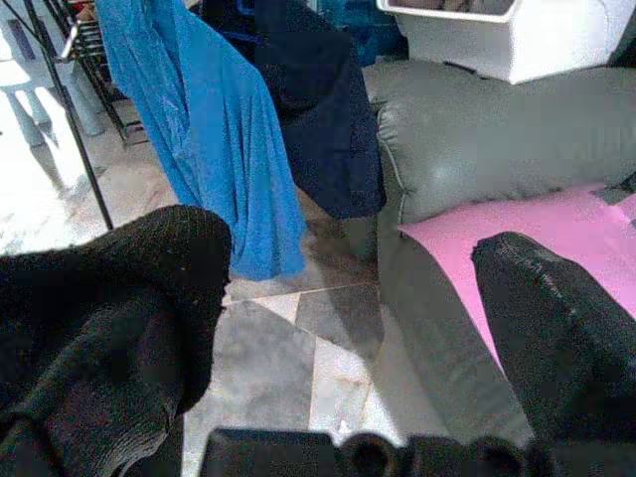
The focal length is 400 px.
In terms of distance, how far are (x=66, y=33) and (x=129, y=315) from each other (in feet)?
4.896

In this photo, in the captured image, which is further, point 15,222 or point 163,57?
point 15,222

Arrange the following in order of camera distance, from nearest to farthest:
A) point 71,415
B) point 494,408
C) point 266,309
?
1. point 71,415
2. point 494,408
3. point 266,309

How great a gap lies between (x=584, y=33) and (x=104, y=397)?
3.210 ft

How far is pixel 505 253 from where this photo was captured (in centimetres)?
8.9

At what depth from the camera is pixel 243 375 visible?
0.946 meters

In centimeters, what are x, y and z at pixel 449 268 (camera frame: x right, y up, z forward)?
(18.3, -5.0, 56.1)

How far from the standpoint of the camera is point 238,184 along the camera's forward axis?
0.764 metres

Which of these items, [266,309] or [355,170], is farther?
[266,309]

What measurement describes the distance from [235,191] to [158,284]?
0.735 meters

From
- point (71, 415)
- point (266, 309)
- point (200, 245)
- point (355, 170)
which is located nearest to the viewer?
point (71, 415)

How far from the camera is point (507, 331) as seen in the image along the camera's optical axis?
0.087m

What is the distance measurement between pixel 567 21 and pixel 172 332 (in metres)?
0.899

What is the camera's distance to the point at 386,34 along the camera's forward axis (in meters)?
0.937

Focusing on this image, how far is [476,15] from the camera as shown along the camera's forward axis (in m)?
0.688

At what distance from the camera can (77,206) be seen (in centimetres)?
144.5

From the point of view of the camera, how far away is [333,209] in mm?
817

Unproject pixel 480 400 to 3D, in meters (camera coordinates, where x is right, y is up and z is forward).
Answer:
(0.220, -0.228, 0.542)

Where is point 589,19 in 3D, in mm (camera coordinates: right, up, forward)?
(508, 400, 750)

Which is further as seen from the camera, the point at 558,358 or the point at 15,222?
the point at 15,222

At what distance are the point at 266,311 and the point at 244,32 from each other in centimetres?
68.1

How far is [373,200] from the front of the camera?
0.766 meters

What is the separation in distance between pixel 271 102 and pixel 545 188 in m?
0.508
